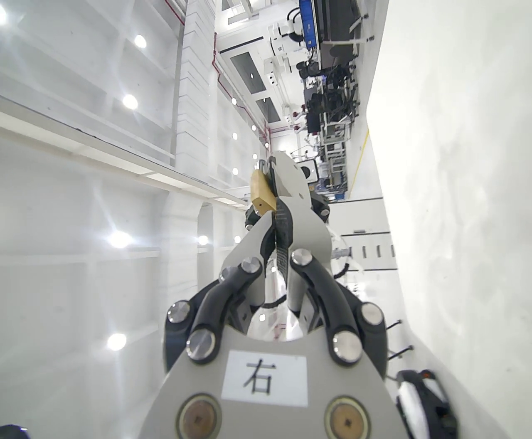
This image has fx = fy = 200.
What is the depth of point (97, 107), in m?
3.063
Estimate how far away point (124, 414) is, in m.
2.776
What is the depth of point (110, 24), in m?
3.199
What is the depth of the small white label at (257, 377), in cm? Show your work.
Real size ≈ 2.5 cm
Edges: (224, 375), (306, 382)
Size in pixels = √((306 - 224)² + (382 - 375)²) = 82 px
Depth = focal length · real size / size in pixels = 200 · 2.5 / 82 = 6.1 cm
